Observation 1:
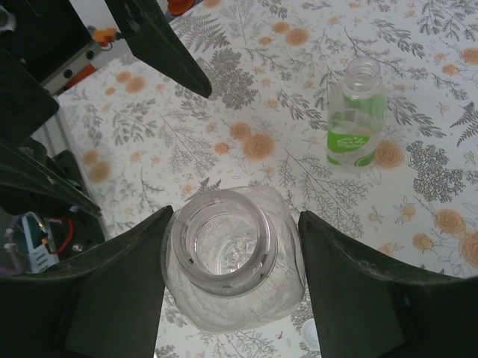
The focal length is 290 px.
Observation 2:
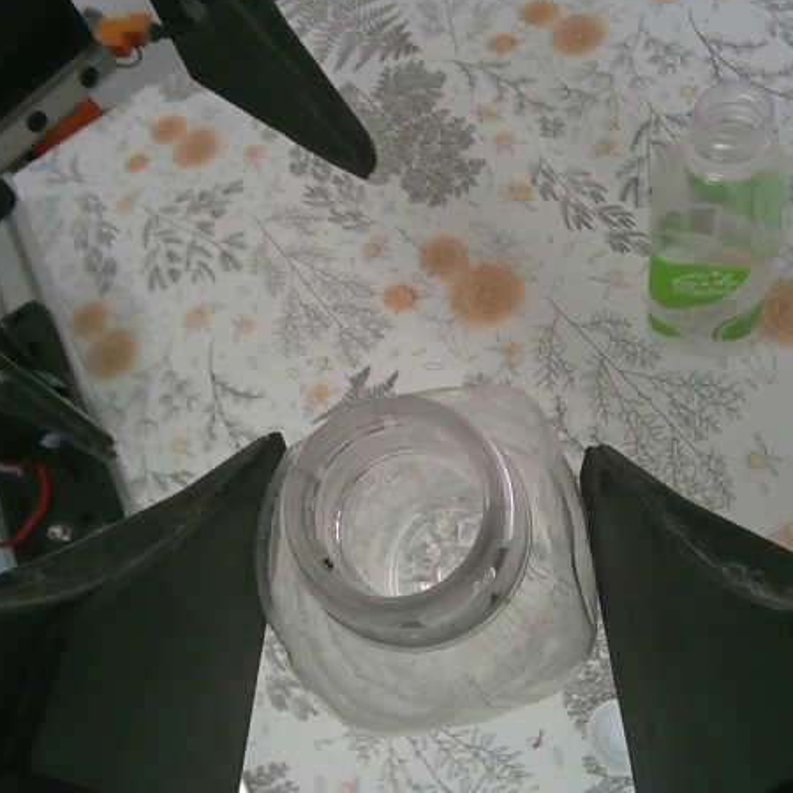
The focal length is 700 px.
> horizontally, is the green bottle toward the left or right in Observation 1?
Right.
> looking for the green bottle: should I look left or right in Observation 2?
Right.
